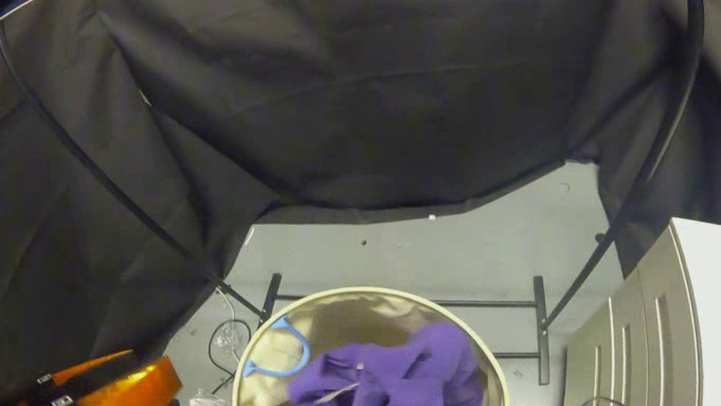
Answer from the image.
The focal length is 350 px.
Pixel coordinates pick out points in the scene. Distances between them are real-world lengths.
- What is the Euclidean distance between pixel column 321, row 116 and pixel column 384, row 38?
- About 0.326m, straight-line.
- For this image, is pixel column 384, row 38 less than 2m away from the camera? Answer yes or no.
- yes
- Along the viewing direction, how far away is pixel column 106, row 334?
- Maybe 0.795m.
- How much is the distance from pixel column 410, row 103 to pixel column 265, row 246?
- They're about 0.874m apart.
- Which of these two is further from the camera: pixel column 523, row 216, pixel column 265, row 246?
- Pixel column 265, row 246, it's more distant.
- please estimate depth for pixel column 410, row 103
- Maybe 0.960m.
